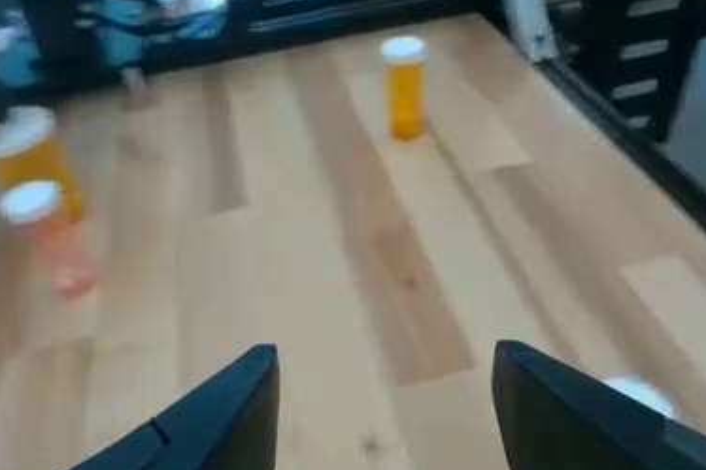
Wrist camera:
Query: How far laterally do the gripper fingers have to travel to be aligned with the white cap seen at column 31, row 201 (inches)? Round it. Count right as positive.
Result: -6
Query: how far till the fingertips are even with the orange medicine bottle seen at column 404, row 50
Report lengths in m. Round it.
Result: 0.30
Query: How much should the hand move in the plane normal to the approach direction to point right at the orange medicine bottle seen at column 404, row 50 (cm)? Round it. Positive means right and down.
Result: 4, -5
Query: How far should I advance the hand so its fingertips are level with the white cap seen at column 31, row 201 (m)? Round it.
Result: 0.19
